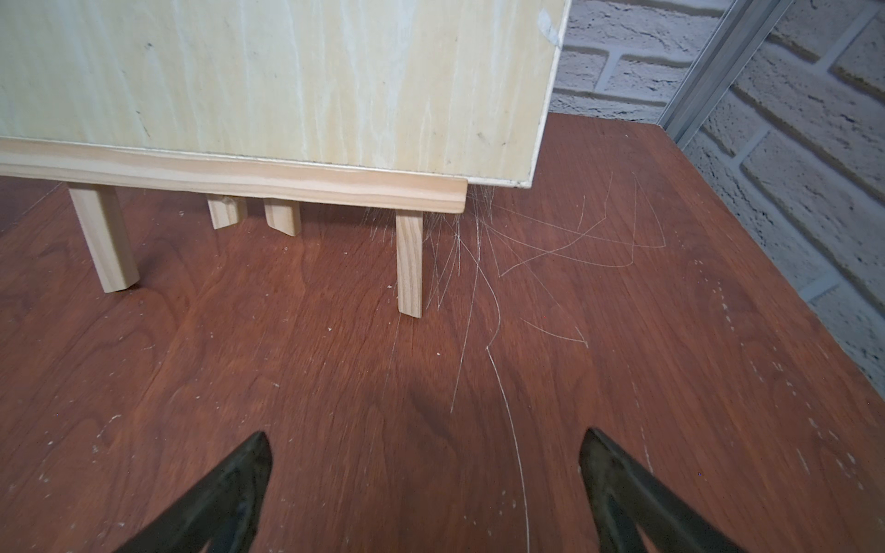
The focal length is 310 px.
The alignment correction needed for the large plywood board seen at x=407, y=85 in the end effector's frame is ten millimetres to the left and ninety-five millimetres up.
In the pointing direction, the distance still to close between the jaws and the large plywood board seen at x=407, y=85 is eighty-three millimetres.
